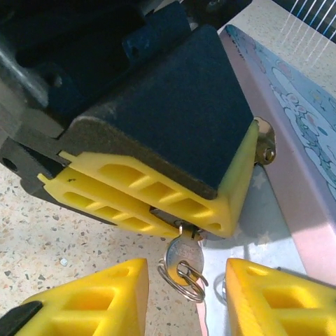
The depth of the key at <183, 260> is 4 inches.
The depth of the spot at pixel <88, 265> is 7 inches.
The depth of the spot at pixel <89, 202> is 4 inches.
The depth of the spot at pixel <126, 250> is 7 inches.
